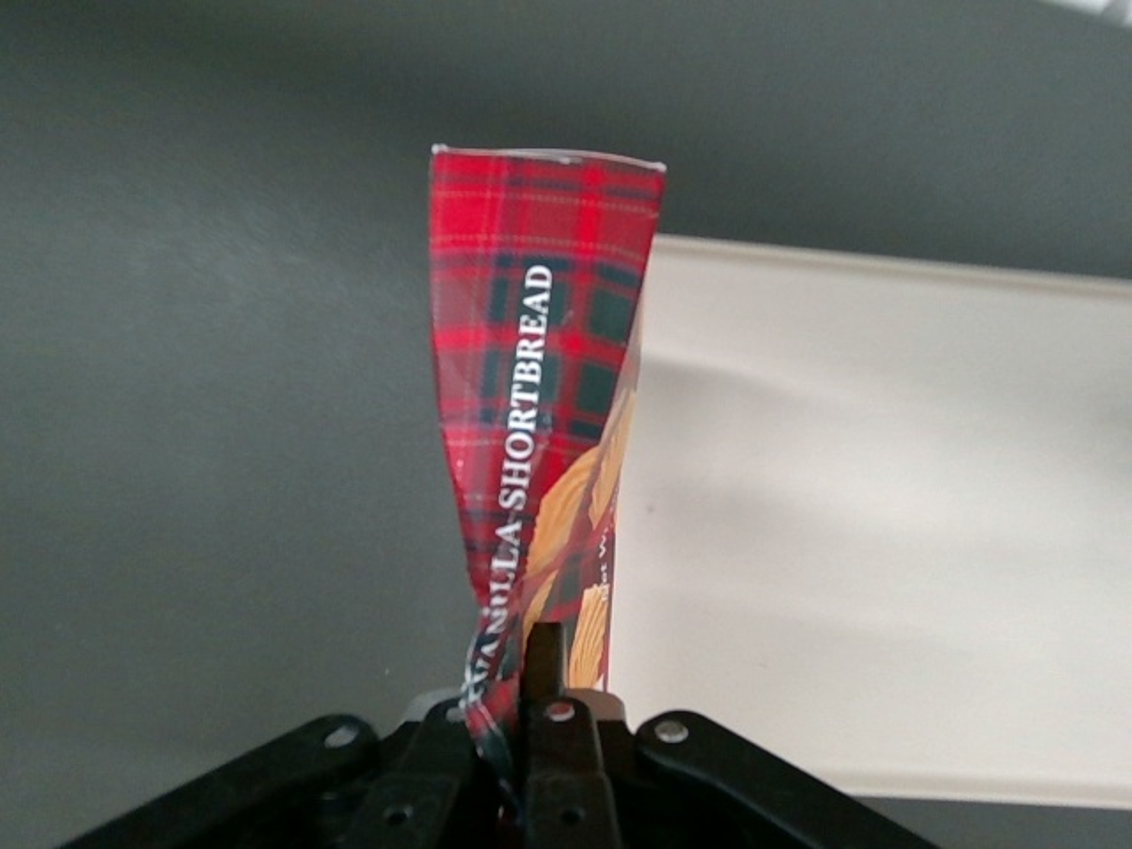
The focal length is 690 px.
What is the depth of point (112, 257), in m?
0.314
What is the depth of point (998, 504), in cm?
34.4
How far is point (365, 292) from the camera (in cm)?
32.2
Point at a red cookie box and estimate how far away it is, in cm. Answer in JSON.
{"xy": [542, 407], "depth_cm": 11.5}
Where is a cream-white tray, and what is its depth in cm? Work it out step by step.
Position in the image: (885, 531)
Opposite edges: (867, 794), (896, 262)
Size in the image = √((896 − 867)² + (794 − 262)²) = 533 px
Actual size ≈ 27.2 cm
Distance from the camera = focal length × actual size ÷ size in the image = 690 × 27.2 ÷ 533 = 35.2 cm
